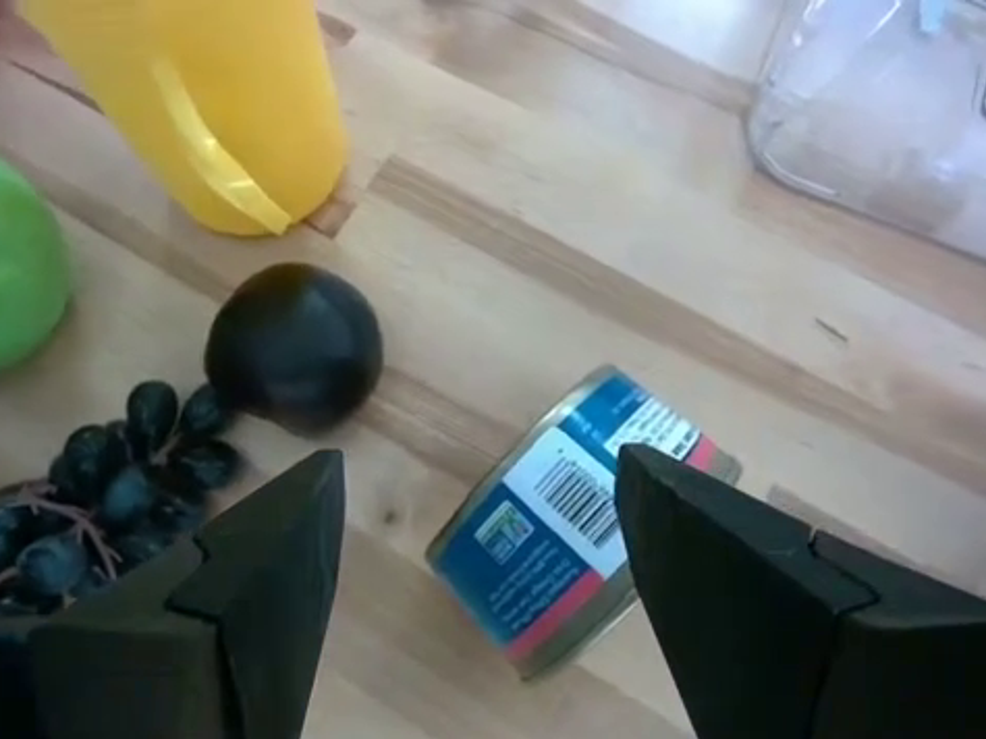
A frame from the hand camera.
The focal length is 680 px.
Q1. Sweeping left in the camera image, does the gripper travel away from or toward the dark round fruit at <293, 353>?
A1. toward

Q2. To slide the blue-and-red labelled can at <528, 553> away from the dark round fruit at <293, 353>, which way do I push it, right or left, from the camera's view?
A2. right

